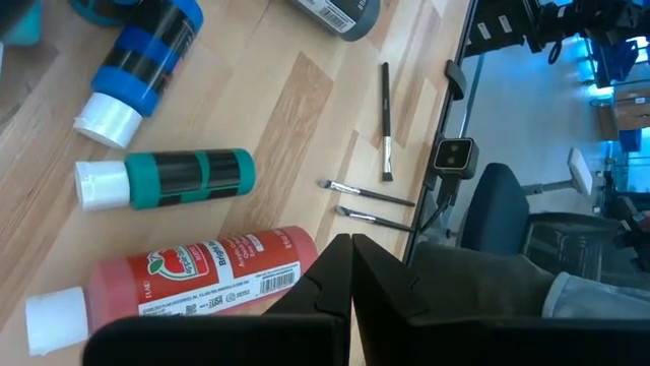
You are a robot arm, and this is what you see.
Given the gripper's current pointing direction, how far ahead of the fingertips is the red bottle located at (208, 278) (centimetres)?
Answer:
6.3 cm
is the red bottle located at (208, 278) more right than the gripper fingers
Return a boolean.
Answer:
False
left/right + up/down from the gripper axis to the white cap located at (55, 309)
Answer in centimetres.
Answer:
Left by 14.0 cm, then down by 5.3 cm
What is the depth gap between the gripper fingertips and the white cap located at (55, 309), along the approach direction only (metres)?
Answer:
0.029 m
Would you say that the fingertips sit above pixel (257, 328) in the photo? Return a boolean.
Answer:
True
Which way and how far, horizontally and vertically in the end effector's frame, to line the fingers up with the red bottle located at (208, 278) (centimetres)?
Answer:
Left by 7.9 cm, then down by 5.9 cm
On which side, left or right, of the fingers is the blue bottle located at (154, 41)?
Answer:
Left
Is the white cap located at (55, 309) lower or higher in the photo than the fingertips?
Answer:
Lower
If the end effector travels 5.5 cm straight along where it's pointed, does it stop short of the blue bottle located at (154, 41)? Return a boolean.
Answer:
True
